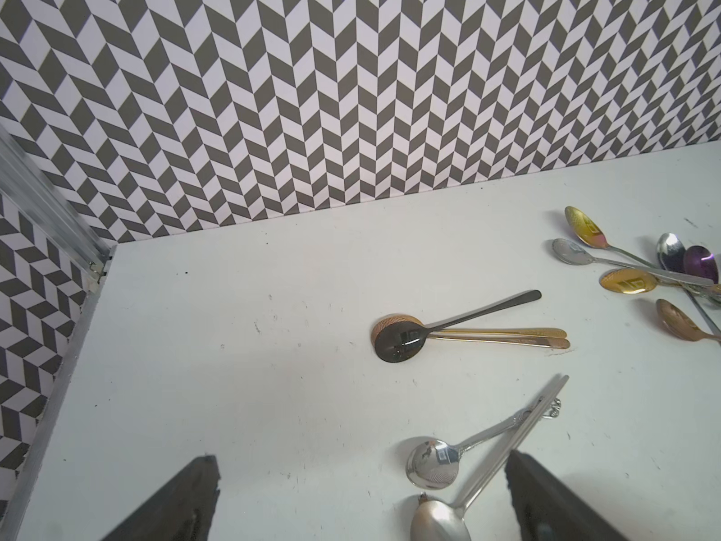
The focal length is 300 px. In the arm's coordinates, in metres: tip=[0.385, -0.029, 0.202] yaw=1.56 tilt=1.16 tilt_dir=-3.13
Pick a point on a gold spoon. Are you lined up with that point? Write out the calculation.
Gold spoon: pixel (676, 320)
Going straight down, the gripper lands at: (353, 518)
Error right in the image ≈ 0.350 m
Error up in the image ≈ 0.160 m
Image right, in the arm's axes = (cos(yaw), sin(yaw)) = (cos(1.56), sin(1.56)) = (0.011, 1.000)
Image up, in the arm's axes = (-sin(yaw), cos(yaw)) = (-1.000, 0.011)
Move = error right × image right + error up × image up = 0.350 × (0.011, 1.000) + 0.160 × (-1.000, 0.011) = (-0.156, 0.352) m
Target = tip + move = (0.385, -0.029) + (-0.156, 0.352) = (0.229, 0.323) m
Length of the move = √((-0.156)² + 0.352²) = 0.385 m
Lined up (within 0.02 m)? 0.385 ≥ 0.02, so no
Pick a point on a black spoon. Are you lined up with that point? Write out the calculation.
Black spoon: pixel (399, 341)
Going straight down, the gripper lands at: (353, 518)
Error right in the image ≈ 0.052 m
Error up in the image ≈ 0.142 m
Image right, in the arm's axes = (cos(yaw), sin(yaw)) = (cos(1.56), sin(1.56)) = (0.011, 1.000)
Image up, in the arm's axes = (-sin(yaw), cos(yaw)) = (-1.000, 0.011)
Move = error right × image right + error up × image up = 0.052 × (0.011, 1.000) + 0.142 × (-1.000, 0.011) = (-0.141, 0.054) m
Target = tip + move = (0.385, -0.029) + (-0.141, 0.054) = (0.244, 0.025) m
Length of the move = √((-0.141)² + 0.054²) = 0.151 m
Lined up (within 0.02 m)? 0.151 ≥ 0.02, so no
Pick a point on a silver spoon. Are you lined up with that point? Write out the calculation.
Silver spoon: pixel (568, 250)
Going straight down, the gripper lands at: (353, 518)
Error right in the image ≈ 0.287 m
Error up in the image ≈ 0.266 m
Image right, in the arm's axes = (cos(yaw), sin(yaw)) = (cos(1.56), sin(1.56)) = (0.011, 1.000)
Image up, in the arm's axes = (-sin(yaw), cos(yaw)) = (-1.000, 0.011)
Move = error right × image right + error up × image up = 0.287 × (0.011, 1.000) + 0.266 × (-1.000, 0.011) = (-0.263, 0.290) m
Target = tip + move = (0.385, -0.029) + (-0.263, 0.290) = (0.122, 0.261) m
Length of the move = √((-0.263)² + 0.290²) = 0.391 m
Lined up (within 0.02 m)? 0.391 ≥ 0.02, so no
